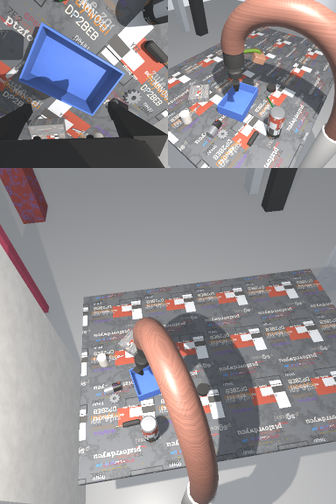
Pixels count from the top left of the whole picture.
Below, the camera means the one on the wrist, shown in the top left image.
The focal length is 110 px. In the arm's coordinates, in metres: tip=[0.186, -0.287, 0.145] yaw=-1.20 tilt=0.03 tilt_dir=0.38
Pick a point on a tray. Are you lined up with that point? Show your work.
Tray: at (68, 71)
Where the gripper would land: (73, 74)
Error right in the picture ≈ -0.010 m
Error up in the picture ≈ 0.007 m
Picture right, in the arm's axes = (cos(yaw), sin(yaw)) = (cos(-1.20), sin(-1.20)) = (0.362, -0.932)
Picture up, in the arm's axes = (-sin(yaw), cos(yaw)) = (0.932, 0.362)
Move = error right × picture right + error up × picture up = -0.010 × (0.362, -0.932) + 0.007 × (0.932, 0.362) = (0.003, 0.012) m
Target = tip + move = (0.186, -0.287) + (0.003, 0.012) = (0.189, -0.275) m
Distance to move = √(0.003² + 0.012²) = 0.012 m
Lined up (within 0.02 m)? 0.012 < 0.02, so yes
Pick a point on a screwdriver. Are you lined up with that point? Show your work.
Screwdriver: at (157, 52)
Where the gripper would land: (73, 74)
Error right in the picture ≈ 0.174 m
Error up in the picture ≈ 0.047 m
Picture right, in the arm's axes = (cos(yaw), sin(yaw)) = (cos(-1.20), sin(-1.20)) = (0.362, -0.932)
Picture up, in the arm's axes = (-sin(yaw), cos(yaw)) = (0.932, 0.362)
Move = error right × picture right + error up × picture up = 0.174 × (0.362, -0.932) + 0.047 × (0.932, 0.362) = (0.107, -0.145) m
Target = tip + move = (0.186, -0.287) + (0.107, -0.145) = (0.293, -0.432) m
Distance to move = √(0.107² + (-0.145)²) = 0.180 m
Lined up (within 0.02 m)? 0.180 ≥ 0.02, so no
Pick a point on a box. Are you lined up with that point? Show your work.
Box: at (48, 128)
Where the gripper would land: (73, 74)
Error right in the picture ≈ -0.069 m
Error up in the picture ≈ -0.138 m
Picture right, in the arm's axes = (cos(yaw), sin(yaw)) = (cos(-1.20), sin(-1.20)) = (0.362, -0.932)
Picture up, in the arm's axes = (-sin(yaw), cos(yaw)) = (0.932, 0.362)
Move = error right × picture right + error up × picture up = -0.069 × (0.362, -0.932) + (-0.138) × (0.932, 0.362) = (-0.154, 0.014) m
Target = tip + move = (0.186, -0.287) + (-0.154, 0.014) = (0.032, -0.273) m
Distance to move = √((-0.154)² + 0.014²) = 0.155 m
Lined up (within 0.02 m)? 0.155 ≥ 0.02, so no
